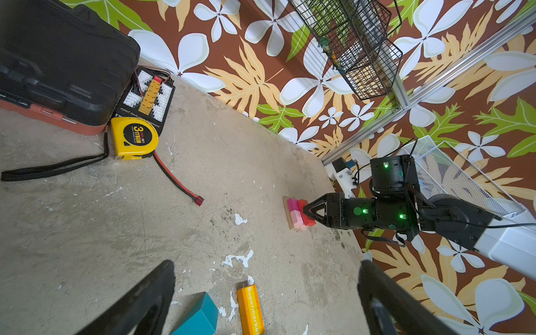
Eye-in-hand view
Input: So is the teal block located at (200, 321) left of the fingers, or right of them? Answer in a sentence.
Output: Measured against the claw, the teal block located at (200, 321) lies left.
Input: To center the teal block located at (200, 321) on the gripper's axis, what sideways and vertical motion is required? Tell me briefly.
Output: Move the gripper 7.4cm to the left and 15.4cm down.
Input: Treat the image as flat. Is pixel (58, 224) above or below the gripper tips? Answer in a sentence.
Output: Pixel (58, 224) appears above the gripper tips in the image.
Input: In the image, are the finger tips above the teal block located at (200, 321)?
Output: Yes.
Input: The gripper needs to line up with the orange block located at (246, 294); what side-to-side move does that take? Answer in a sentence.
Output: To be in line with the orange block located at (246, 294), the fingertips should slide 2.8cm to the left.
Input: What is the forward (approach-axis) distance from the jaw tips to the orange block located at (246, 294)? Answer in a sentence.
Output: The approach depth from the fingertips to the orange block located at (246, 294) is about 10.7cm.
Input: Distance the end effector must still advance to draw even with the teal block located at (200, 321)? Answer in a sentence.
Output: Measured along the approach axis, the fingertips are short of the teal block located at (200, 321) by 5.5cm.
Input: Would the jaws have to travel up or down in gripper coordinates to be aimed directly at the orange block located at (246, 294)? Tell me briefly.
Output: You'd move down.
